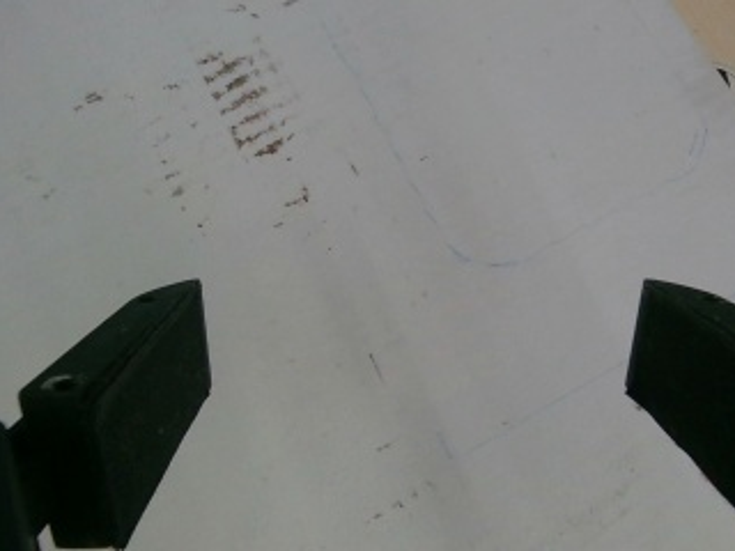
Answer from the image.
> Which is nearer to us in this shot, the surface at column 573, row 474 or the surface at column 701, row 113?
The surface at column 573, row 474
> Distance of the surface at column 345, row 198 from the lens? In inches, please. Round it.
11 inches
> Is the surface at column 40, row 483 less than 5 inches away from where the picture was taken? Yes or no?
Yes
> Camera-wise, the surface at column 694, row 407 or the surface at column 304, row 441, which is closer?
The surface at column 694, row 407
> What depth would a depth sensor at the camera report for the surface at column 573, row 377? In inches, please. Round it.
10 inches
